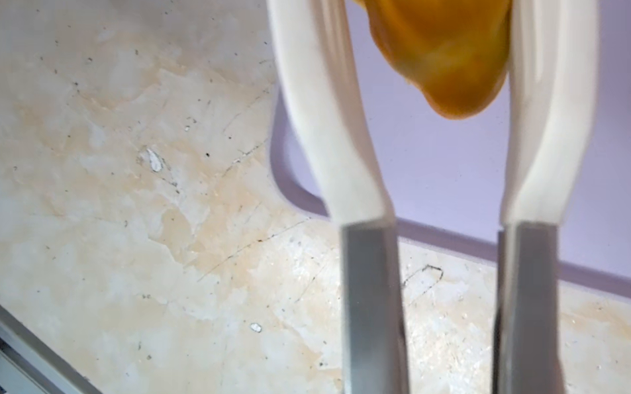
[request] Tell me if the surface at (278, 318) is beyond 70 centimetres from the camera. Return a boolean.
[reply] False
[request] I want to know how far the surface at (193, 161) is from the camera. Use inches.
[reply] 13 inches.
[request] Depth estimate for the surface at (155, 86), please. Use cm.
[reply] 34 centimetres.
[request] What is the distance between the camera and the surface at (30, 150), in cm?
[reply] 39 centimetres.
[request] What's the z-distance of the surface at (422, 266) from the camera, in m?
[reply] 0.26 metres.
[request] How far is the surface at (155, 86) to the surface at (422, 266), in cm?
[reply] 21 centimetres.
